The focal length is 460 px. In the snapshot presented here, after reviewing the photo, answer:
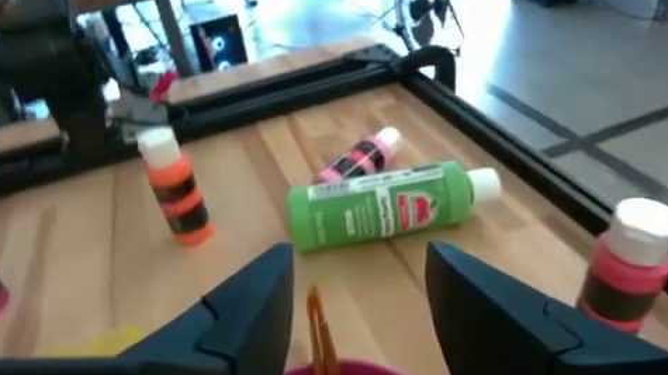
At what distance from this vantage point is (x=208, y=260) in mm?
364

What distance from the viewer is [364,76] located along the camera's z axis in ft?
1.831

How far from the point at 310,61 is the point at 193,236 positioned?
0.356m

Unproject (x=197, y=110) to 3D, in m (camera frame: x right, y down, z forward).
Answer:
(-0.163, -0.092, 0.544)

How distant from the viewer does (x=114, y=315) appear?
0.331 m

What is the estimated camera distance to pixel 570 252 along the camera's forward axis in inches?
13.03

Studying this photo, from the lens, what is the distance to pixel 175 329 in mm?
65

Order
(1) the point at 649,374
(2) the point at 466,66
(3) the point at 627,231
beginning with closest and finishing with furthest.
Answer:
(1) the point at 649,374 → (3) the point at 627,231 → (2) the point at 466,66

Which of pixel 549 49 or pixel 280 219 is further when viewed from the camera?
pixel 549 49

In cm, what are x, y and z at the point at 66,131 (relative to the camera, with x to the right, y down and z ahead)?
(-27.8, -5.8, 46.9)

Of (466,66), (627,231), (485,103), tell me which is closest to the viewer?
(627,231)

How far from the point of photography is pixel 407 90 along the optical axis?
556 mm

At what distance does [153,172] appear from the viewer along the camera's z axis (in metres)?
0.338

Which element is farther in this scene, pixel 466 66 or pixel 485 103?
pixel 466 66

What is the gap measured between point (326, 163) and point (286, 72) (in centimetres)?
19.2

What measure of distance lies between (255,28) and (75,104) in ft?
9.758

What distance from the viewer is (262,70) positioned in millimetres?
639

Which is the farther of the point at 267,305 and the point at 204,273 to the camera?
the point at 204,273

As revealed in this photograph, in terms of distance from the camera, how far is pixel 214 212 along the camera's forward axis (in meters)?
0.412

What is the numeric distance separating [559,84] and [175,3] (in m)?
1.767

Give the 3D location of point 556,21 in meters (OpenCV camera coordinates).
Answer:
(1.356, -1.013, 2.800)

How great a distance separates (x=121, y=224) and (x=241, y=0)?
146.65 inches

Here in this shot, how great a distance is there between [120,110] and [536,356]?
0.522 metres
